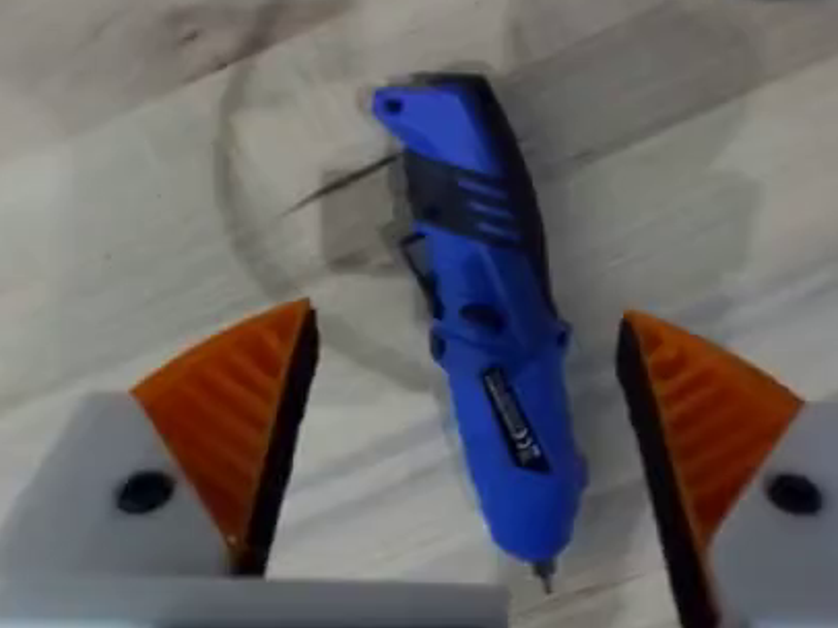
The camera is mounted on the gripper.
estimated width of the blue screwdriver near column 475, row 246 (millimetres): 51
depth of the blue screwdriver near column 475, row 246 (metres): 0.276
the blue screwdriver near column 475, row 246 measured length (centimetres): 19.9
